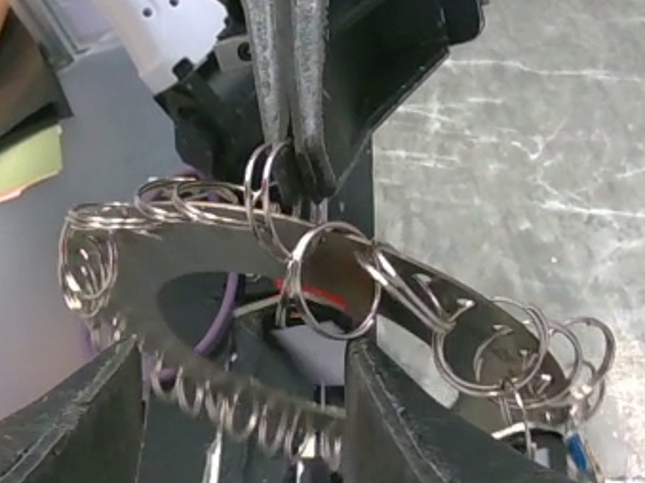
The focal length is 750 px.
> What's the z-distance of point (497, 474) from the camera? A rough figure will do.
81 mm
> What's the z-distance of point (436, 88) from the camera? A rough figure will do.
627 mm
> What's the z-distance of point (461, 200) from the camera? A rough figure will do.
547 mm
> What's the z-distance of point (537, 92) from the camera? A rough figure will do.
593 mm
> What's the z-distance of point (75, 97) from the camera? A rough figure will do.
756 mm
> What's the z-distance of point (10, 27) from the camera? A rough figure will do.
843 mm
